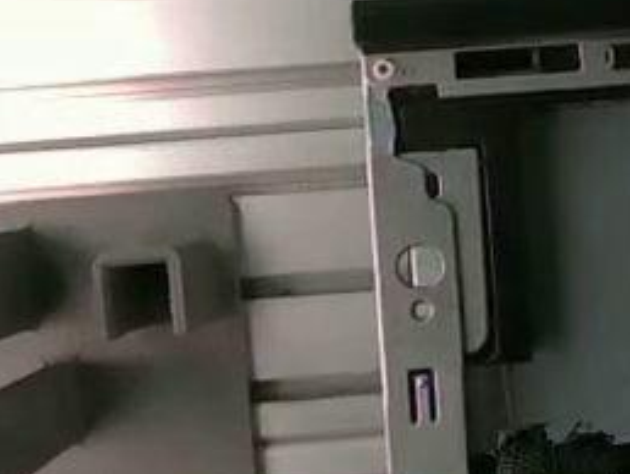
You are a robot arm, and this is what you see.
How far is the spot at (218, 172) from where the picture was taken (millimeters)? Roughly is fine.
383 millimetres.
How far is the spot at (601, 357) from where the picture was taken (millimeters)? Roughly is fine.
212 millimetres.
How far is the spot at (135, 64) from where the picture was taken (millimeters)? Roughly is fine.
384 millimetres.
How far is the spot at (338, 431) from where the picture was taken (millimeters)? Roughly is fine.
383 millimetres.
